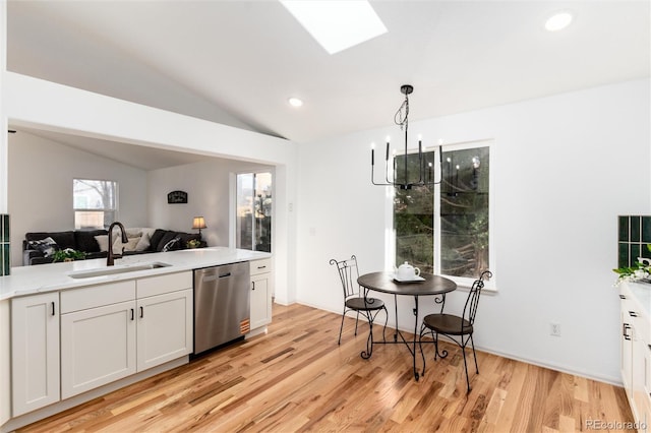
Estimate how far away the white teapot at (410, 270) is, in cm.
297.9
